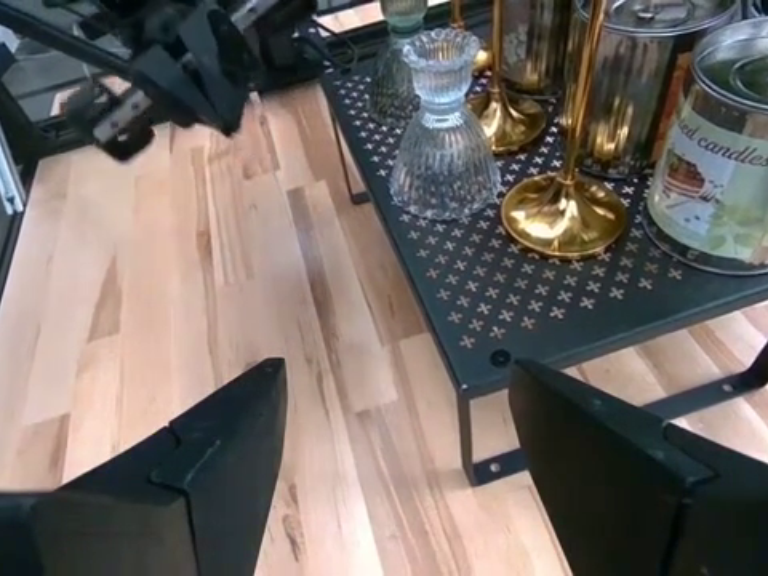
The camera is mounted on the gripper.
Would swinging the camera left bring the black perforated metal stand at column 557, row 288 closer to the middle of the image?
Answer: no
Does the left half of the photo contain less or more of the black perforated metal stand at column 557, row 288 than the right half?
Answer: less
